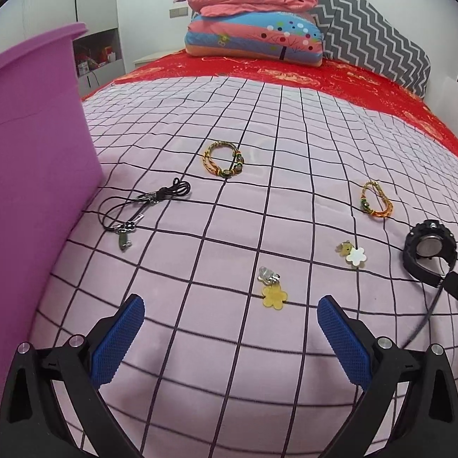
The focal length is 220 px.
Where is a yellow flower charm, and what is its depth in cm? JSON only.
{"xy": [275, 298], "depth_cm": 15.7}
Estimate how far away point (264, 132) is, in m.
0.291
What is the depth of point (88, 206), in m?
0.198
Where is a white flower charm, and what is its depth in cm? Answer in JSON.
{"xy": [357, 256], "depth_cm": 17.3}
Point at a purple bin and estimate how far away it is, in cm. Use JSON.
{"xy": [54, 177], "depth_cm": 13.7}
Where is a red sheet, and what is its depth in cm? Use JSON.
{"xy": [367, 90], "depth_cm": 63.0}
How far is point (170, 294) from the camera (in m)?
0.155
